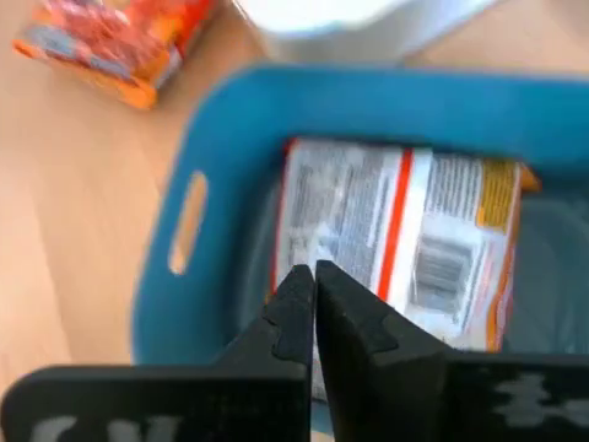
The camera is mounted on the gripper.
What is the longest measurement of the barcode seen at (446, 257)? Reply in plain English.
Looks like 31 mm.

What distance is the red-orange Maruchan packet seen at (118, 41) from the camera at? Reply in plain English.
It's about 255 mm away.

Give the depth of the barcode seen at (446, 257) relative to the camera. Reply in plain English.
It's 169 mm away.

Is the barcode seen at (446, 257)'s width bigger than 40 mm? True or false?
false

